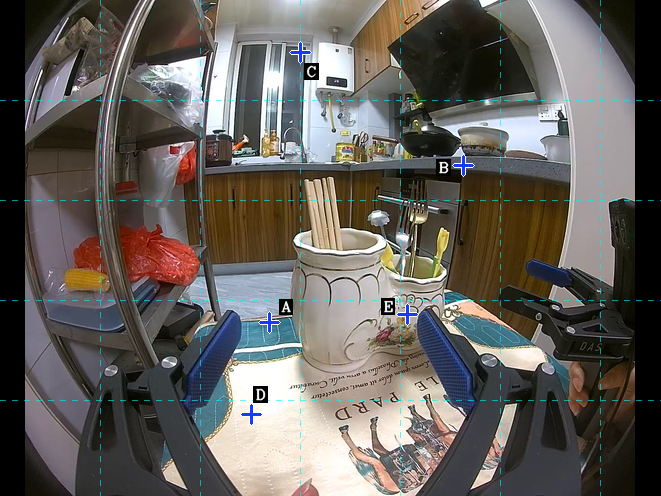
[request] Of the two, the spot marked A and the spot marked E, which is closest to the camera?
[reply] Closer: the spot marked E
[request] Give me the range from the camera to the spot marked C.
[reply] The camera is 1757mm from the spot marked C.
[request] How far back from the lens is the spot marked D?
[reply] About 156mm from the camera.
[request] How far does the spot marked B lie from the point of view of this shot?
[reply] The camera is 596mm from the spot marked B.
